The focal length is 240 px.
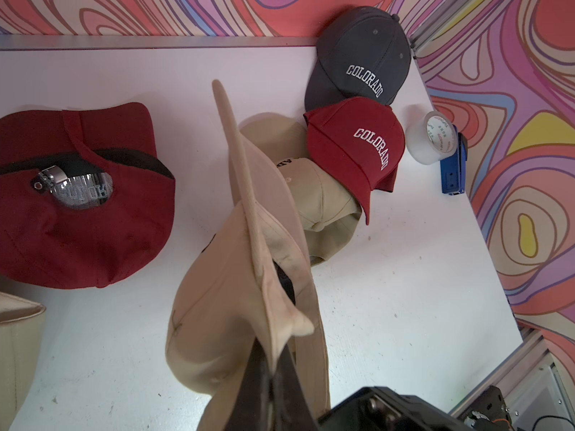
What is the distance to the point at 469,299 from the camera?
0.544 m

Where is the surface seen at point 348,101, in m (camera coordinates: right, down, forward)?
(0.098, -0.177, 0.407)

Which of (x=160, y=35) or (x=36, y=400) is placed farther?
(x=160, y=35)

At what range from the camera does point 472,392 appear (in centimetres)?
49.8

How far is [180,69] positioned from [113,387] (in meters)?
0.428

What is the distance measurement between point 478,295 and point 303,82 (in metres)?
0.559

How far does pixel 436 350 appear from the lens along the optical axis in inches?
18.88

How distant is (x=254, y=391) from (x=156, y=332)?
11.67 inches

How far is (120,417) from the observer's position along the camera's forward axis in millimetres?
267

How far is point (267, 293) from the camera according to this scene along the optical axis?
3.36 inches

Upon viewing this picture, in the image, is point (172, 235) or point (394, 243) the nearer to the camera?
point (172, 235)

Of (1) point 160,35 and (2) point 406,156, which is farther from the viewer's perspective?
(2) point 406,156

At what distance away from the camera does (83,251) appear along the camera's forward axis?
25.1cm

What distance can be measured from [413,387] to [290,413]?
49.7cm

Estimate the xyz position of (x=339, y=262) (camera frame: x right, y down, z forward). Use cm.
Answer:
(8.7, 7.5, 42.9)

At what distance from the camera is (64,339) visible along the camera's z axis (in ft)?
0.845

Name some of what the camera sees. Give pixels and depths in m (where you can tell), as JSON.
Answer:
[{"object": "white table", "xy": [406, 298], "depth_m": 0.474}, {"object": "beige baseball cap", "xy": [242, 283]}, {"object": "dark red cap", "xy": [48, 209], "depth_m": 0.238}]

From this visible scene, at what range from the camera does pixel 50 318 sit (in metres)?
0.255
